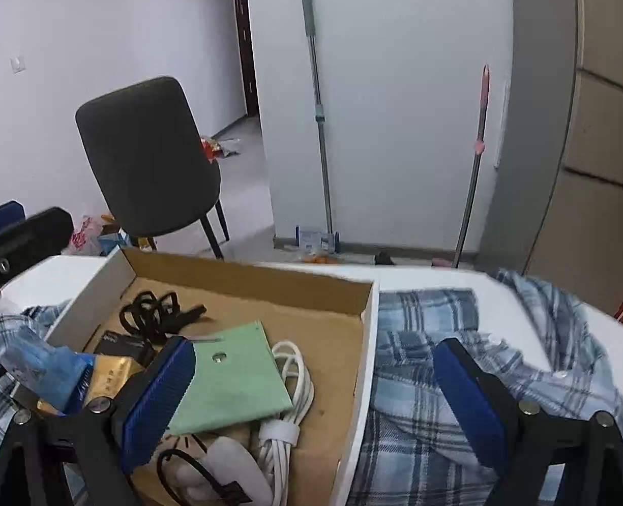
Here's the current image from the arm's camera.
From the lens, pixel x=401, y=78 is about 946 mm away.
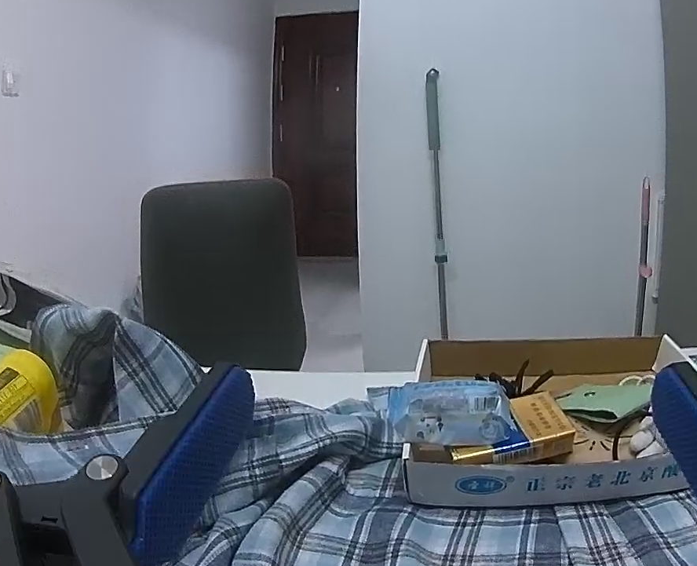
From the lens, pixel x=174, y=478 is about 79 mm away.
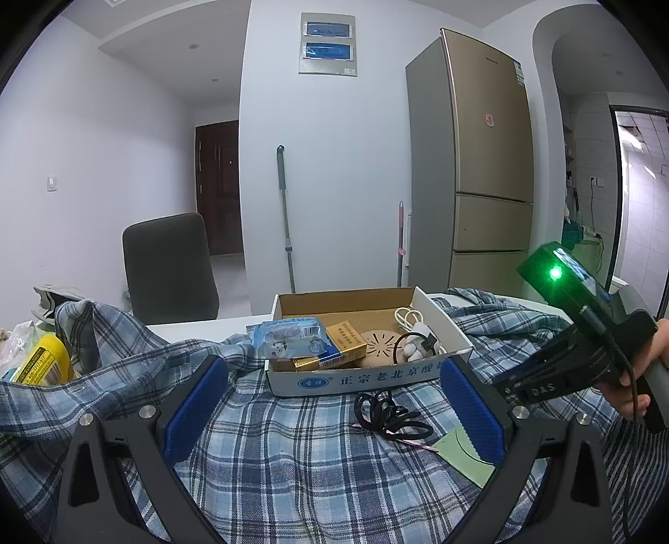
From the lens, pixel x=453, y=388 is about 94 mm away.
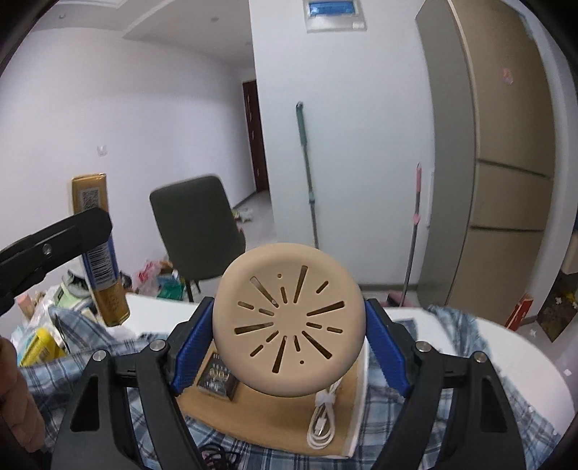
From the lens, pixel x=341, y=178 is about 1153 mm away.
